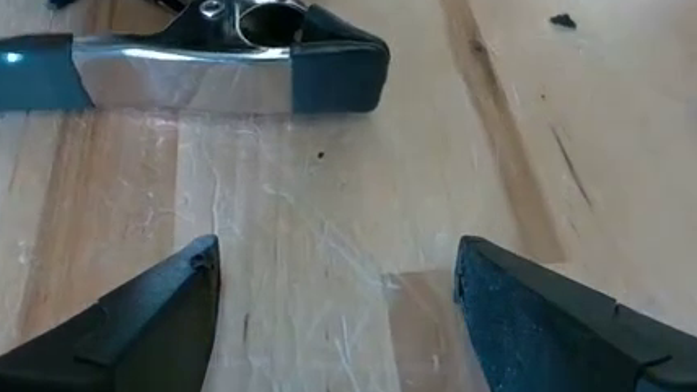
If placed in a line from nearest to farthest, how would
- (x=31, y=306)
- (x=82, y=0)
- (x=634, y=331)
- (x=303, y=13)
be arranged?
(x=634, y=331) < (x=31, y=306) < (x=303, y=13) < (x=82, y=0)

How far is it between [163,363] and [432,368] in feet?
0.180

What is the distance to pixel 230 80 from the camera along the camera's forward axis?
120 mm

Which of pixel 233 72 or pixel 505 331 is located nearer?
pixel 505 331

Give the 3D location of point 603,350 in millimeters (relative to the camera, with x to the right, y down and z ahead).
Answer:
(31, 19, 68)

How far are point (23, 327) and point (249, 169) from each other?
57 mm

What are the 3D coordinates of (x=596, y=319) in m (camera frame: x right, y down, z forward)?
(0.033, 0.016, 0.074)

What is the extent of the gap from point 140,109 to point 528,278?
97 mm

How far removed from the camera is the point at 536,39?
0.159m

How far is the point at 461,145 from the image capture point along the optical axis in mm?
135

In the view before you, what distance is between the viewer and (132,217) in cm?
11.4

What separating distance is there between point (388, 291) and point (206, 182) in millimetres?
48

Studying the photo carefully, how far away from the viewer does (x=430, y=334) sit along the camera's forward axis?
10.9cm

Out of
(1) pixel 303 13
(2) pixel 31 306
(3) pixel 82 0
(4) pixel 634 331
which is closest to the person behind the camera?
(4) pixel 634 331

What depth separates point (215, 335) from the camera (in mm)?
103

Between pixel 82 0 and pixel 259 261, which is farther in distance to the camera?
pixel 82 0

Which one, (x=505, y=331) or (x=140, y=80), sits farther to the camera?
(x=140, y=80)

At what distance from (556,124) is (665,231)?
0.117 ft

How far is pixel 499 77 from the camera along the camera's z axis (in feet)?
0.490

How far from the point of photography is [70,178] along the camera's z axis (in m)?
0.117

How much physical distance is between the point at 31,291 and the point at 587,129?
138 millimetres

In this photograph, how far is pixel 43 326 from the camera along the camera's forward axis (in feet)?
0.325

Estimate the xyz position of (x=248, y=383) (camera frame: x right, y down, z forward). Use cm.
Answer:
(-1.9, 3.5, 9.9)
